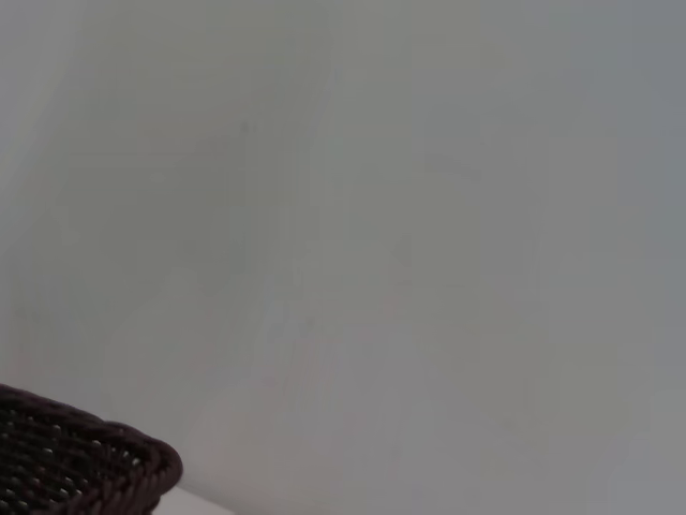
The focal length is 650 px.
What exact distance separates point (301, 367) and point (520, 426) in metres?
0.158

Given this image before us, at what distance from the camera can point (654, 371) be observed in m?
0.376

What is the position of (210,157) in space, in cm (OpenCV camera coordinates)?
(-10.4, -7.6, 48.5)

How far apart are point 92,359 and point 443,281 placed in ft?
1.071

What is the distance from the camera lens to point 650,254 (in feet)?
1.210

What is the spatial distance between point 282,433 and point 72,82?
328mm

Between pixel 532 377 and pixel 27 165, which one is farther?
pixel 27 165

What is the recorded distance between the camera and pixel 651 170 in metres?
0.363

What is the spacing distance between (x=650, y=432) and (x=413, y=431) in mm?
147

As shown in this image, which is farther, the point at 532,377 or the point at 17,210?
the point at 17,210

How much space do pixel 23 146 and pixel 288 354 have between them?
0.299m

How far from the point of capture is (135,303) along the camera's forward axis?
0.537 meters

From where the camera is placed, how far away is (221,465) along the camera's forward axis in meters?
0.522

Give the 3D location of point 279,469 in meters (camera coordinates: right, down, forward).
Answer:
(-0.054, 0.161, 0.499)

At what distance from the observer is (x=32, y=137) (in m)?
0.556

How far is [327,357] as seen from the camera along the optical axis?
46.4 cm

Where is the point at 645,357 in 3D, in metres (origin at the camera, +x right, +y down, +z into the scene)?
(0.170, 0.057, 0.377)

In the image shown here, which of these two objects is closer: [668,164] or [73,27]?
[668,164]

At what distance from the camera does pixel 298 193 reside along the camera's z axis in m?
0.457

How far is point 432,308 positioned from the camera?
42.6 centimetres

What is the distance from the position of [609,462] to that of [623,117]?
204 millimetres
